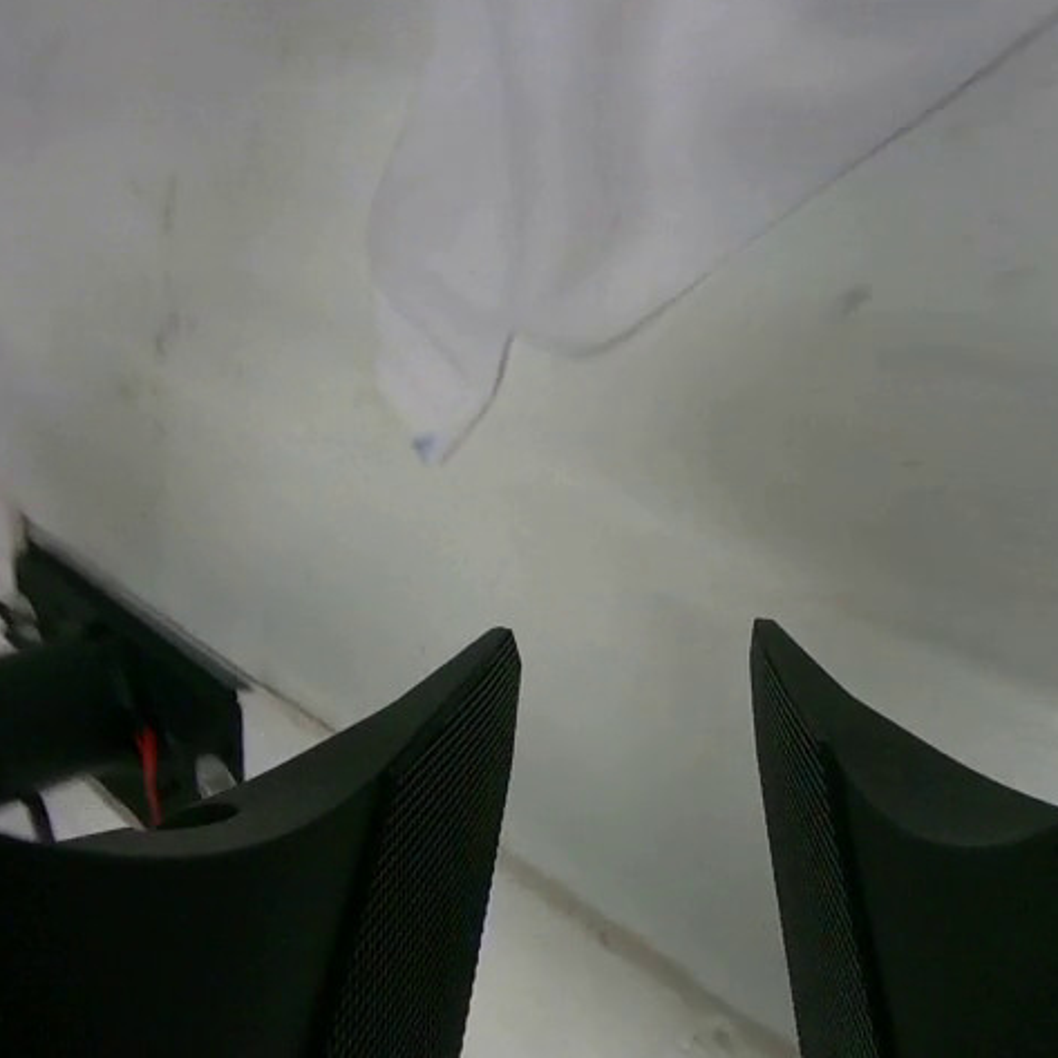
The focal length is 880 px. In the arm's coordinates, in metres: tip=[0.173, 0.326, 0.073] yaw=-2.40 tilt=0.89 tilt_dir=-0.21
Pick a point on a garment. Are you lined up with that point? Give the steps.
Garment: at (605, 139)
Spot straight below the gripper: (792, 575)
Offset right in the picture ≈ -0.046 m
Offset up in the picture ≈ 0.098 m
Picture right, in the arm's axes = (cos(yaw), sin(yaw)) = (cos(-2.40), sin(-2.40)) = (-0.737, -0.675)
Picture up, in the arm's axes = (-sin(yaw), cos(yaw)) = (0.675, -0.737)
Move = offset right · picture right + offset up · picture up = -0.046 · (-0.737, -0.675) + 0.098 · (0.675, -0.737) = (0.100, -0.041) m
Goal = tip + move = (0.173, 0.326) + (0.100, -0.041) = (0.273, 0.285) m
Distance to move = √(0.100² + (-0.041)²) = 0.108 m
Lined up (within 0.02 m)? 0.108 ≥ 0.02, so no
